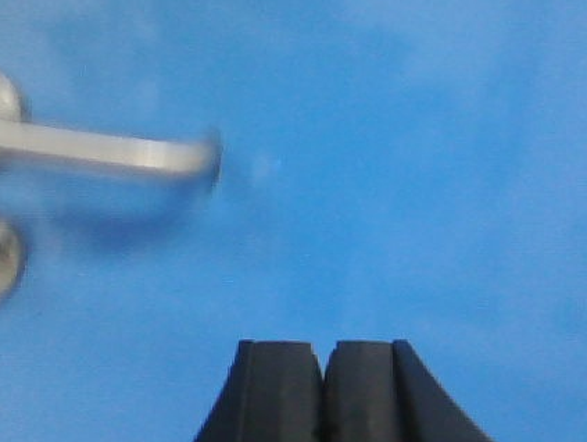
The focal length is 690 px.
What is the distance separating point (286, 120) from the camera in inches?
14.61

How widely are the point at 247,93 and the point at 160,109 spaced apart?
50 millimetres

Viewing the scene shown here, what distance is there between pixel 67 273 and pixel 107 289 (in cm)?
2.4

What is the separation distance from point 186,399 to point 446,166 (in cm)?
20.6

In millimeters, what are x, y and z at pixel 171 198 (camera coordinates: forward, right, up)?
(392, -69, 13)

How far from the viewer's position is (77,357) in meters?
0.420

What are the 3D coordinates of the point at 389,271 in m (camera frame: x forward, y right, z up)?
(0.398, 0.056, -0.030)

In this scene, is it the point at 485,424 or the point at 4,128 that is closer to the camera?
the point at 4,128

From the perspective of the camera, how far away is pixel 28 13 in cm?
35.9

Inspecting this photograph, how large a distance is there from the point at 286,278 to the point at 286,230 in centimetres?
2.9

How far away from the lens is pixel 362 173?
0.373 m

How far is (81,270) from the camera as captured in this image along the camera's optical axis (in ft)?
1.311

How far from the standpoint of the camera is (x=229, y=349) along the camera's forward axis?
409 millimetres

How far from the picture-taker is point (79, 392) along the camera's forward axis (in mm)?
427

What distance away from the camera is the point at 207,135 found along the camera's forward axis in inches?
15.09

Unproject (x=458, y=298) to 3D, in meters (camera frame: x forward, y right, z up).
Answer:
(0.404, 0.098, -0.046)

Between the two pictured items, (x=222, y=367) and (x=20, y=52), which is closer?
(x=20, y=52)

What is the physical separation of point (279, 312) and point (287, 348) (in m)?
0.293

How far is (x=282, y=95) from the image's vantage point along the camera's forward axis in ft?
1.210

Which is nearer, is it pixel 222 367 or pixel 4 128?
pixel 4 128

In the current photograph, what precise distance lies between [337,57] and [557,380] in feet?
0.748
